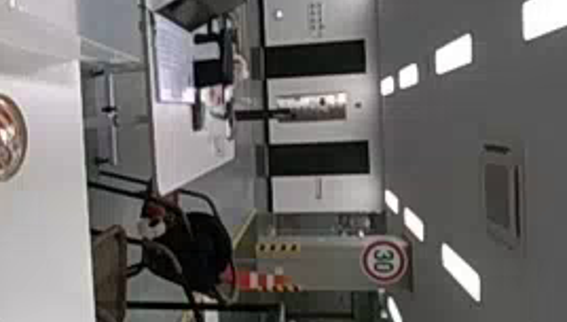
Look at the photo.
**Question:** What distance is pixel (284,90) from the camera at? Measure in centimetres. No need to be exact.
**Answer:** 704

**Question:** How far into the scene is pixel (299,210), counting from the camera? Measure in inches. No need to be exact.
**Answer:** 298

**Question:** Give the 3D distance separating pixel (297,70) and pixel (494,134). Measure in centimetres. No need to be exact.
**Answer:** 348

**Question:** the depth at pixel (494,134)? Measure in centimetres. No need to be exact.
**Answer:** 408

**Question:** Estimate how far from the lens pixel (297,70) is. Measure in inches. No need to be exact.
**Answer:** 274

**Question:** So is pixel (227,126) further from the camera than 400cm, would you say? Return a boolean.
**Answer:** False

